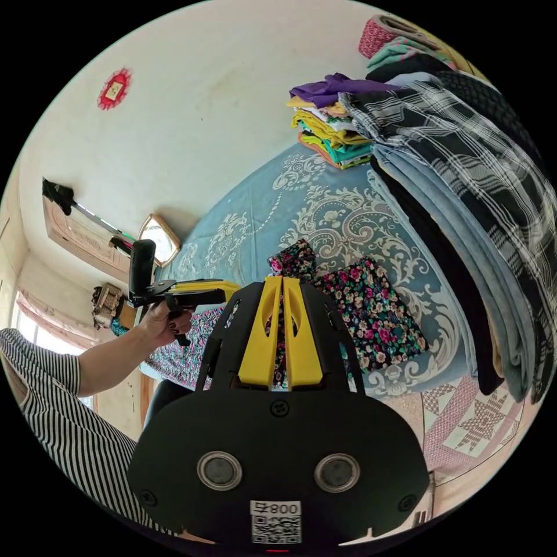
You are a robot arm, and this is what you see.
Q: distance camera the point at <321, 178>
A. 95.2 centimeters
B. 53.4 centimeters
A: B
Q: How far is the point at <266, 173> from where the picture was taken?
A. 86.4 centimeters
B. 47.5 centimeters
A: A
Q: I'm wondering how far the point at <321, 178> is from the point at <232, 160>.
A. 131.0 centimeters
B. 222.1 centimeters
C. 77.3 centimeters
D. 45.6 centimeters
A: C
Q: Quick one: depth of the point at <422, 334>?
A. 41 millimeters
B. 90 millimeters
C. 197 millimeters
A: C
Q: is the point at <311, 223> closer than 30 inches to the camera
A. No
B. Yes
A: B
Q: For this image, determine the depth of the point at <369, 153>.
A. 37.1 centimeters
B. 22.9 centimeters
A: A
